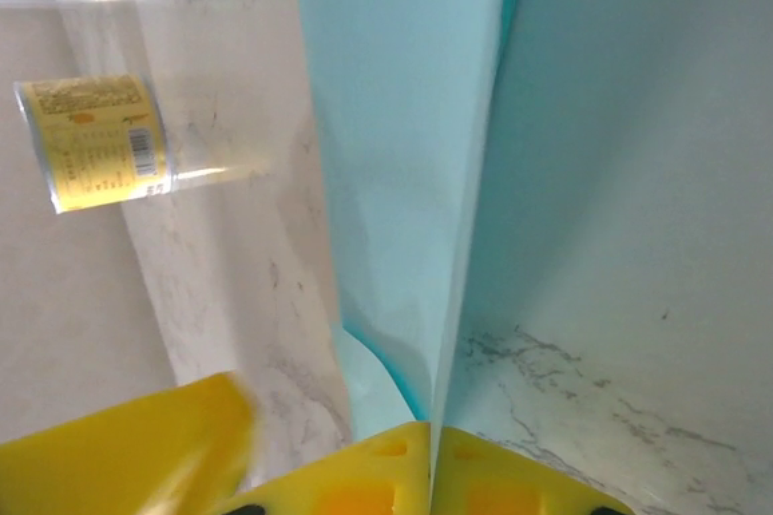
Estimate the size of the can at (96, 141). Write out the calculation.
Real size ≈ 7.0 cm
Edges: (84, 78), (108, 202)
Size in pixels = sqrt((108 - 84)^2 + (202 - 78)^2) = 126 px
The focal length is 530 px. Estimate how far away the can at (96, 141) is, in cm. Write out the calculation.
Distance from the camera = focal length * real size / size in pixels = 530 * 7.0 / 126 = 29.4 cm
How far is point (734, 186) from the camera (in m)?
0.062
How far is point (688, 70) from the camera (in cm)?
6.2
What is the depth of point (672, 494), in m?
0.080
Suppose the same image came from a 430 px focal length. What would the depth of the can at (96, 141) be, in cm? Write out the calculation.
Distance from the camera = focal length * real size / size in pixels = 430 * 7.0 / 126 = 23.9 cm
